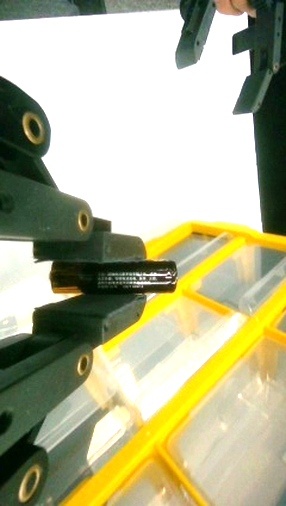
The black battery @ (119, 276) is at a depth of 9.2 cm.
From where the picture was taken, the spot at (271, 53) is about 22.7 cm away.
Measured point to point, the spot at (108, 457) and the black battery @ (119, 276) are 14.0 cm apart.
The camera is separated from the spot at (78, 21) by 27.6 cm.
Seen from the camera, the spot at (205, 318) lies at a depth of 24.7 cm.
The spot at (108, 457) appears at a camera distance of 16.1 cm.
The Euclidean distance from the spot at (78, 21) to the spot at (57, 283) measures 32.1 cm.
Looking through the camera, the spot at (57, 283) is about 8.8 cm away.
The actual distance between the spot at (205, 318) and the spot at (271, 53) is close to 24.5 cm.
